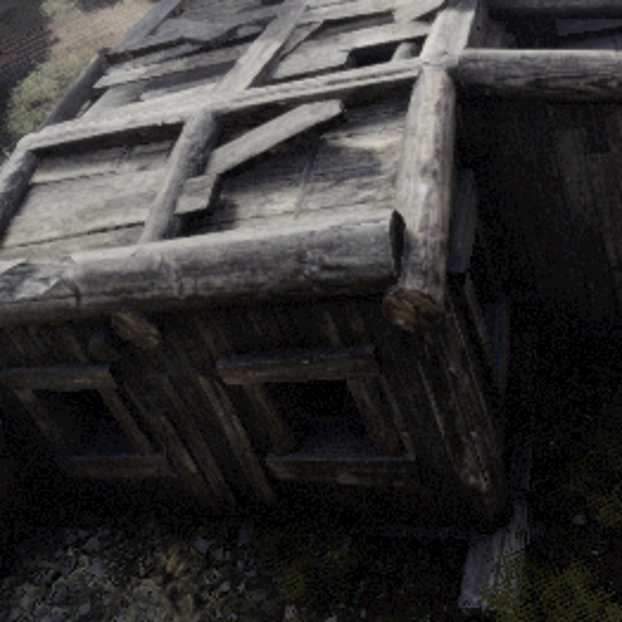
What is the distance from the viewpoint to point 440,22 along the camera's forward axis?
23.1ft

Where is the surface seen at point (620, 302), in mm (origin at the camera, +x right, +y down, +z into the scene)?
(3082, -101, 7402)

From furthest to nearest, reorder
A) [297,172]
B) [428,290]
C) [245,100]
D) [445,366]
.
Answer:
[245,100]
[297,172]
[445,366]
[428,290]

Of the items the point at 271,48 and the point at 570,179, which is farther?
the point at 271,48

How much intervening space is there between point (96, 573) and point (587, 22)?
11.5m

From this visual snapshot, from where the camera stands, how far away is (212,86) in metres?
7.72

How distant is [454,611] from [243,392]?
8.02ft

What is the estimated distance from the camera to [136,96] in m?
8.65

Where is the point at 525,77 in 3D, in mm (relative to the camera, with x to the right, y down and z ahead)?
(1826, -1988, 6230)

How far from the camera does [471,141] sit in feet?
21.8

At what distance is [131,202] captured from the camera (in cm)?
685

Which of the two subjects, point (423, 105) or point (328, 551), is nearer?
point (423, 105)

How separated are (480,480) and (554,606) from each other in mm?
1082

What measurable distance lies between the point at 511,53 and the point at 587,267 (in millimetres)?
2243

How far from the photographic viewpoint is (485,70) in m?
6.31

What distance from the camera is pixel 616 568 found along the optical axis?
6082mm

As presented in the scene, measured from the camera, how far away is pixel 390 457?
6.21 meters

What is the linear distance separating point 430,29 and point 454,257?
268 centimetres

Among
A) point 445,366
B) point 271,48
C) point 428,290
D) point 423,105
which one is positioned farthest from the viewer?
point 271,48

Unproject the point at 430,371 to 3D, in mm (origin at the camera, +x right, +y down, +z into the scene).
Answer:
(881, 421, 5500)

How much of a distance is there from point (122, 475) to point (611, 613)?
14.7 ft

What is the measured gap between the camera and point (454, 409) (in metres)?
5.69

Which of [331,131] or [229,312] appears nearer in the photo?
[229,312]
